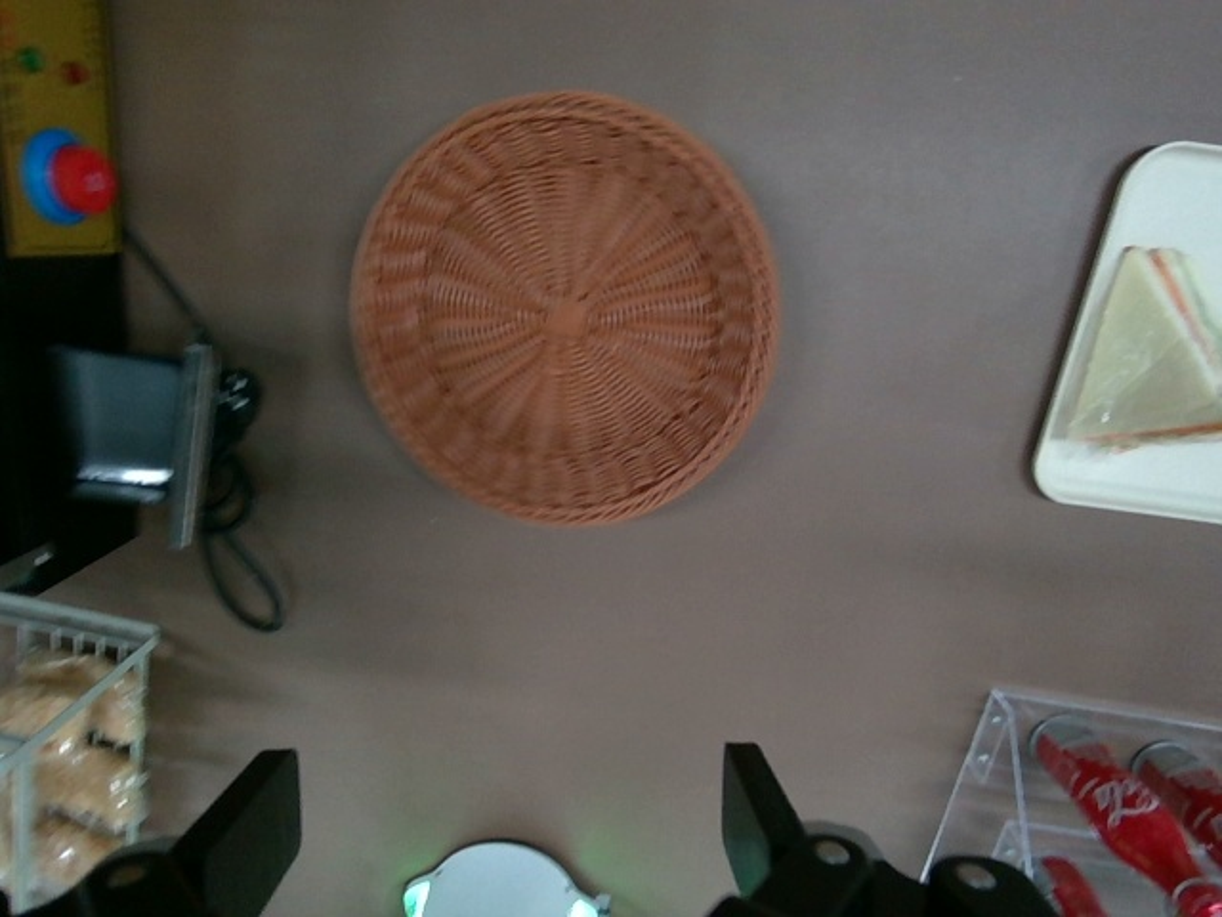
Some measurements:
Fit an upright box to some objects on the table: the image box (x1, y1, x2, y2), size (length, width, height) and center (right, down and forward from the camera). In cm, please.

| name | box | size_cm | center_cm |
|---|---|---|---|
| brown wicker basket | [351, 94, 777, 523] | [28.3, 28.3, 5.7] | [-3.2, -9.9, 53.5] |

